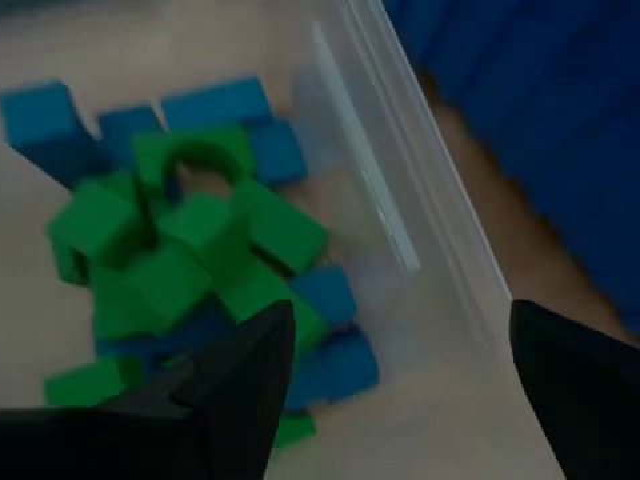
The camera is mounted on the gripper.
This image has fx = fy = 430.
Depth to the green block located at x=288, y=235, please. In mm, please. Roughly is fine. Say it as you would aloud.
Answer: two hundred thirty-five millimetres
What's your best estimate of how long the green block located at x=288, y=235 is in mm? Roughly is fine. Say it as you would aloud.
Answer: fifty-eight millimetres
To pick up the green block located at x=288, y=235, how wide is it across in mm? Roughly is fine. Say it as you would aloud.
Answer: thirty millimetres
